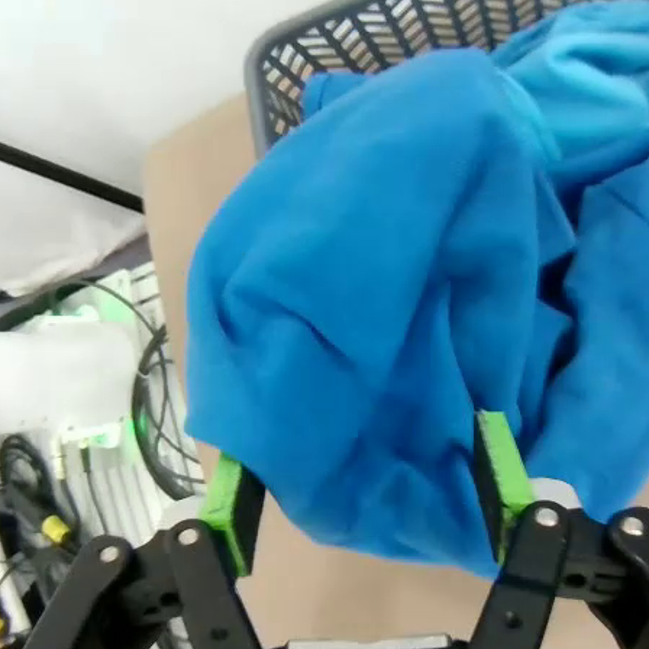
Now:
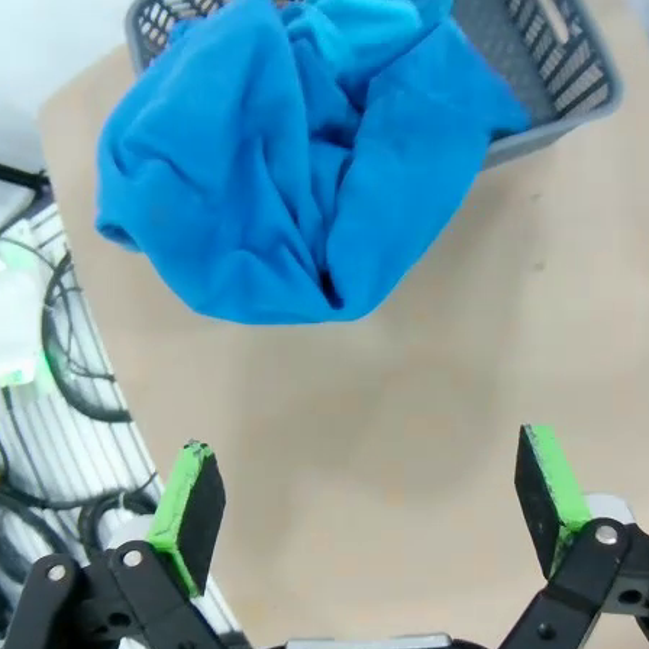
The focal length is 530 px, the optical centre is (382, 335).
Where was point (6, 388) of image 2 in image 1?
[86, 450]
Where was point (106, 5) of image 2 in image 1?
[236, 35]
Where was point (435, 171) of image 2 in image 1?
out of view
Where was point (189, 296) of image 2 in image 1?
[315, 524]
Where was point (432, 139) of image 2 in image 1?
out of view
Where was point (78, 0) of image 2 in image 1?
[205, 27]
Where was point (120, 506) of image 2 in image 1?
hidden
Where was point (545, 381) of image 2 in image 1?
out of view
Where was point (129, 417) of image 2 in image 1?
hidden
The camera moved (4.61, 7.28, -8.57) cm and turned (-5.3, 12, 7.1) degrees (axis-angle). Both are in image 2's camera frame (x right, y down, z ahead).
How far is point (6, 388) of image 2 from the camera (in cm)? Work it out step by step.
Same point in image 1: (86, 450)
Lens distortion: too large to triangulate
Depth by eye ≈ 59.6 cm
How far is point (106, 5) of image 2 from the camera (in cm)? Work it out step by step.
Same point in image 1: (236, 35)
Lens distortion: too large to triangulate
Depth by eye ≈ 62.0 cm
